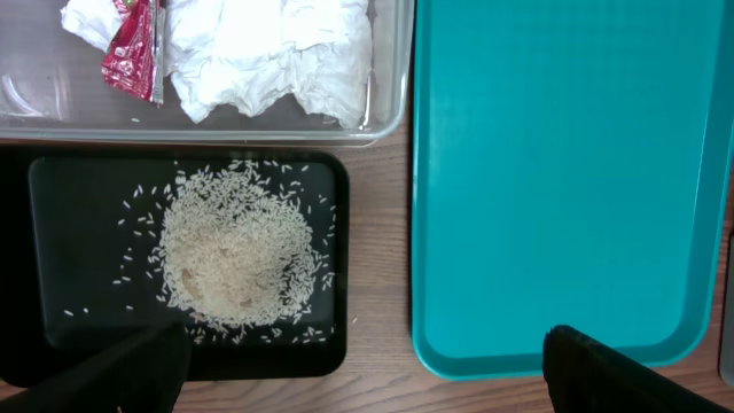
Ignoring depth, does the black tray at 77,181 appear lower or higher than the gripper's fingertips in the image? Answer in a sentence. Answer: The black tray at 77,181 is higher in the image.
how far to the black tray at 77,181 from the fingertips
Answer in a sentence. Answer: The distance separating the black tray at 77,181 from the fingertips is 322 mm.
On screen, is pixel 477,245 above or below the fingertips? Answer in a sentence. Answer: In the picture, pixel 477,245 is above the fingertips.
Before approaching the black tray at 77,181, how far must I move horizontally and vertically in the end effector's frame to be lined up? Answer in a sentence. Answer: To line the gripper up with the black tray at 77,181 in its own frame, it should move 239 mm to the left and 42 mm down.
